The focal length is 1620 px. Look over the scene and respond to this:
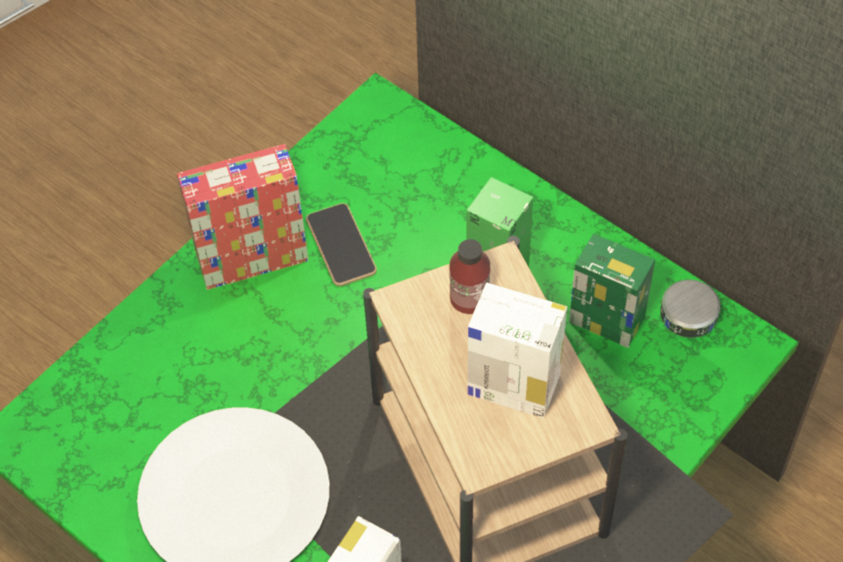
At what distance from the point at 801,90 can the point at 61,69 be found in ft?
6.166

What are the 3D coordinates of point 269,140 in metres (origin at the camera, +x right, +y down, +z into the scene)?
(-0.321, -0.297, 3.407)

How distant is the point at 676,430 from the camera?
229.8 cm

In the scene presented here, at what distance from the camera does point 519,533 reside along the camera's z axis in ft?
7.213

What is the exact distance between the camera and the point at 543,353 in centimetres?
186.2

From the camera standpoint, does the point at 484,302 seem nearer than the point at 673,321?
Yes

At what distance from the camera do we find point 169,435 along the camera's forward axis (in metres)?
2.283

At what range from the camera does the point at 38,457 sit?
90.32 inches

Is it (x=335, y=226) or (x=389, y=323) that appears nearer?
(x=389, y=323)

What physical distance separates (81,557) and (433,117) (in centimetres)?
102.1

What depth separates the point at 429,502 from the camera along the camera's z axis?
7.305 feet

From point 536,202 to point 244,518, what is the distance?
26.95 inches

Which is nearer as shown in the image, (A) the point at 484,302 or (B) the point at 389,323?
(A) the point at 484,302

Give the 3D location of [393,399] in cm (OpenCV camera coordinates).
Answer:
(-4.0, 17.0, 231.7)

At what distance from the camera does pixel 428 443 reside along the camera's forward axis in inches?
83.61

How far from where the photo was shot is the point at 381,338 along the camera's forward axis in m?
2.390

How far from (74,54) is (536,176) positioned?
1414mm
